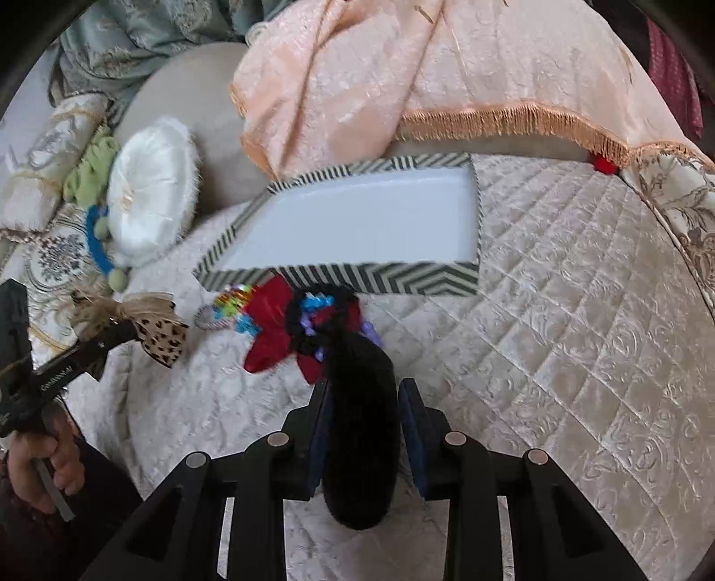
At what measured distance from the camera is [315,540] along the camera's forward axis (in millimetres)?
122

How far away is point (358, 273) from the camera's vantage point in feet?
0.712

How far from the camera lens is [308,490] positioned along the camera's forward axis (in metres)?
0.064

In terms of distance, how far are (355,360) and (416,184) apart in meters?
0.300

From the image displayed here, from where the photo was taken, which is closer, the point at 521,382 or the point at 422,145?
the point at 521,382

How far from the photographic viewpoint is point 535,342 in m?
0.165

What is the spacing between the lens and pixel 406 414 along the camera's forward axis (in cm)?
9.8

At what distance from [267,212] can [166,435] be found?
0.368m

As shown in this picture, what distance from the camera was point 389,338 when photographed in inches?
8.05

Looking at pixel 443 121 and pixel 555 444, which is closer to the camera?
pixel 555 444

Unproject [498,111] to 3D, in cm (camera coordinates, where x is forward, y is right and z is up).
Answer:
(29.8, 21.5, 32.0)

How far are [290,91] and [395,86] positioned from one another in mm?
189

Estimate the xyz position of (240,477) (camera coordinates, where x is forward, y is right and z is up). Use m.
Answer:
(0.059, -0.032, -0.043)

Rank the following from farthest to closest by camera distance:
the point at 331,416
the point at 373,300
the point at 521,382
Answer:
the point at 373,300 > the point at 521,382 > the point at 331,416

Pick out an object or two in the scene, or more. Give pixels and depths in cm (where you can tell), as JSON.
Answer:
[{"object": "black velvet pouch", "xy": [360, 425]}, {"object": "quilted bedspread", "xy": [581, 335], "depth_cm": 15.3}]

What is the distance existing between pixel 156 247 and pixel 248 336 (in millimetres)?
484

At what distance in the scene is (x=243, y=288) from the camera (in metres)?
0.259

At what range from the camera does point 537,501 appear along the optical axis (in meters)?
0.048
